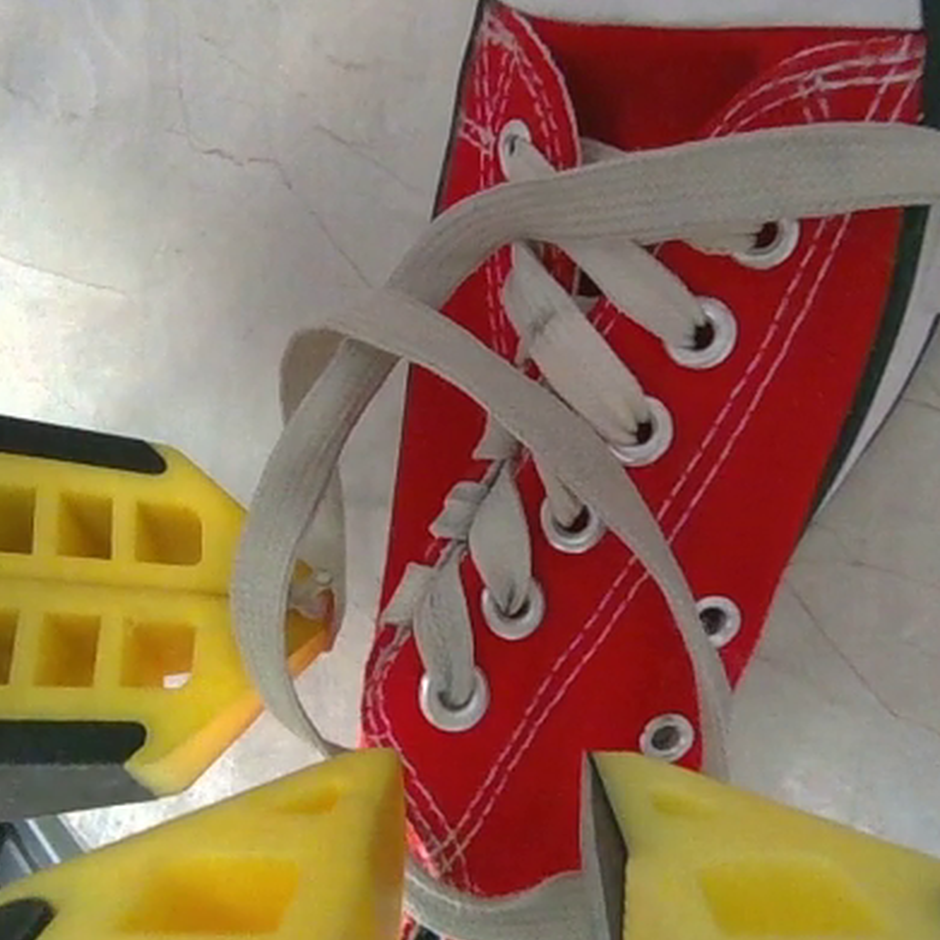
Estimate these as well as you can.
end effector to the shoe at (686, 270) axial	5.8 cm
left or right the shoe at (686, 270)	Right
